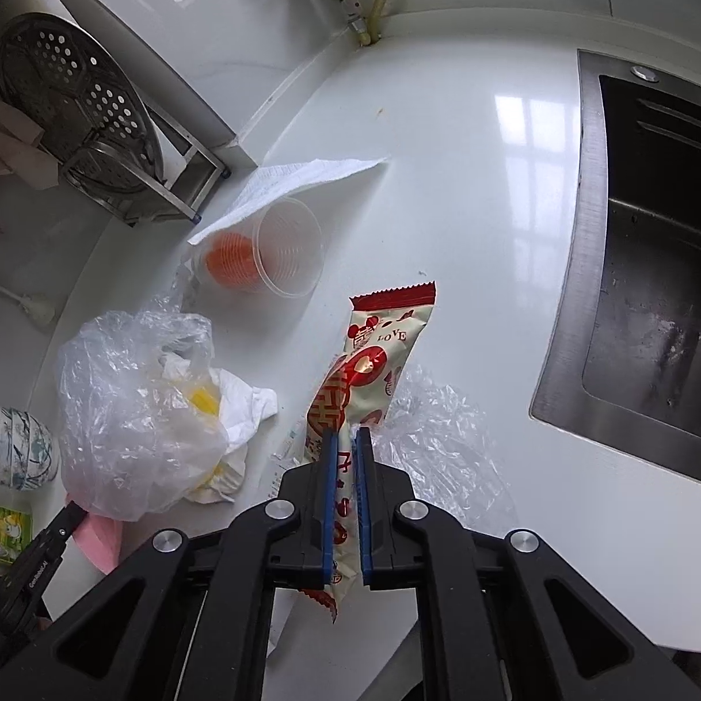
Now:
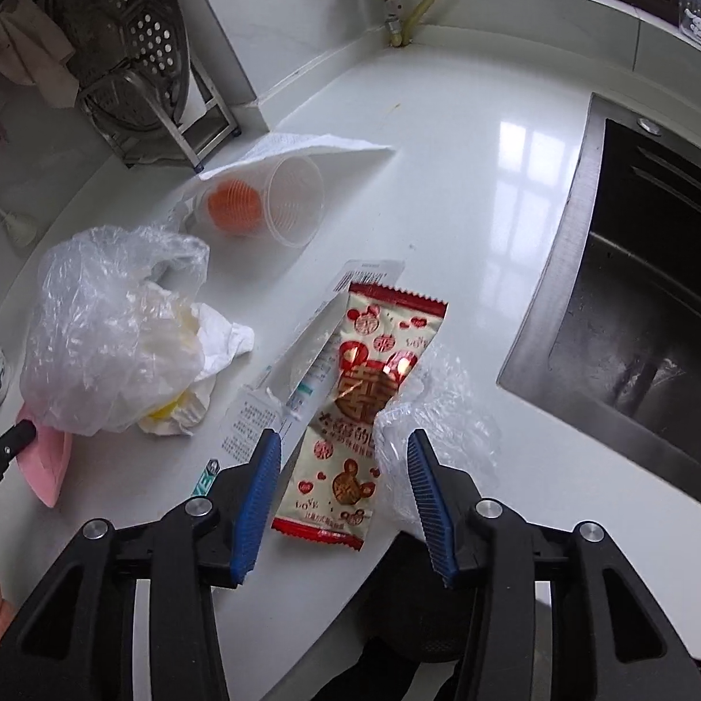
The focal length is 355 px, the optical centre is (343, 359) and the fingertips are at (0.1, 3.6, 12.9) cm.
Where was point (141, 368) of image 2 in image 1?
[167, 458]
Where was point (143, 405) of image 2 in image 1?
[178, 489]
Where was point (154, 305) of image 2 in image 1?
[166, 396]
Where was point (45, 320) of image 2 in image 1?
[69, 422]
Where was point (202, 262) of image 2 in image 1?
[205, 338]
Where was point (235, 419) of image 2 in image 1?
[268, 489]
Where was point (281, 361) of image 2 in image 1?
[303, 426]
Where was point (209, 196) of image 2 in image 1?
[206, 256]
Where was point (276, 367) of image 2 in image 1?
[299, 433]
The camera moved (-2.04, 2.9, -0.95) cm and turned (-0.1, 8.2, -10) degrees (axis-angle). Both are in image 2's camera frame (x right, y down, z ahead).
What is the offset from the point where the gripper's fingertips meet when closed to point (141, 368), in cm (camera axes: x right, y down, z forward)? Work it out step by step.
Match in image 1: (167, 458)
Lens distortion: large, but it has little effect on this depth
Without the rotation = (167, 458) rotated by (0.1, -8.2, 10) degrees = (82, 427)
Shift in x = 82 − 141 = -59 px
Pixels from centre = 82 − 343 = -261 px
Depth = (focal length × move right − pixels from centre × move ahead) / shift = (355 × (-2.04) − (-261) × (-0.95)) / (-59) = (-724.2 − 247.95) / (-59) = -972.15 / (-59) = 16.5 cm
Right of the camera ≈ -10.6 cm
Down from the camera ≈ 0.4 cm
From the fingertips = (right, down, depth) − fingertips = (-10.6, 0.4, 16.5) − (0.1, 3.6, 12.9) = (-10.7, -3.2, 3.6) cm
If I closed now, would that point be between the fingertips? no
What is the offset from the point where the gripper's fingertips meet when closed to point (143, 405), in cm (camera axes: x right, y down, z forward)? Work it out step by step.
Match in image 1: (178, 489)
Lens distortion: too large to triangulate
Estimated depth ≈ 17.1 cm
Right of the camera ≈ -11.0 cm
Down from the camera ≈ 2.5 cm
From the fingertips = (right, down, depth) − fingertips = (-11.0, 2.5, 17.1) − (0.1, 3.6, 12.9) = (-11.1, -1.1, 4.2) cm
If I closed now, would that point be between the fingertips? no
